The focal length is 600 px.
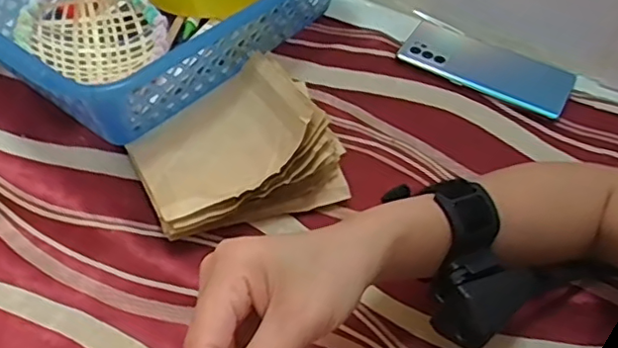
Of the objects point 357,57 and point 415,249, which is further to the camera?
point 357,57

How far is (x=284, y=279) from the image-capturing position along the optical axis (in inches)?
10.31

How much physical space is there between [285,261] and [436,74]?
34.6 centimetres

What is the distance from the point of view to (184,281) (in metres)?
0.427

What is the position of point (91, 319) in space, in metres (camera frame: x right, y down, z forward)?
(-0.144, 0.097, 0.395)

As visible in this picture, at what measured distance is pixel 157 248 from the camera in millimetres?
428

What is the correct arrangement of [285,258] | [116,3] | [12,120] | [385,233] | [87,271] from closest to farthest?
1. [285,258]
2. [385,233]
3. [87,271]
4. [12,120]
5. [116,3]

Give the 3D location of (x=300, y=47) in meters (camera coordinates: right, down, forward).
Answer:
(-0.008, -0.122, 0.579)

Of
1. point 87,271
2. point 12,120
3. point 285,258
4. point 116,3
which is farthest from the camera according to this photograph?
point 116,3

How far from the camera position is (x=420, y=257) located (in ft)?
1.089

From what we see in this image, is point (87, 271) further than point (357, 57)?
No

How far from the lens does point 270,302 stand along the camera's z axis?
0.258 m

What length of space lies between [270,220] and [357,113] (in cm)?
13.6

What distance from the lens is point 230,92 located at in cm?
52.0

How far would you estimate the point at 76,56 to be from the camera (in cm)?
53.1

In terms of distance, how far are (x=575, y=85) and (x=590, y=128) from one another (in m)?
0.058

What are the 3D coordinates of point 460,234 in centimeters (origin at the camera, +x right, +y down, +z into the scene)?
(8.5, 3.4, 33.7)

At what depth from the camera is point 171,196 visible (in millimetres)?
408

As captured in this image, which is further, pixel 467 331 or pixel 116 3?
pixel 116 3

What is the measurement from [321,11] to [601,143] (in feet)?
0.940

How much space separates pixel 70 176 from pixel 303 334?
0.931 feet

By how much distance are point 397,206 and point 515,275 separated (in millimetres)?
88

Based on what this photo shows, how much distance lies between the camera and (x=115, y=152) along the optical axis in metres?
0.479
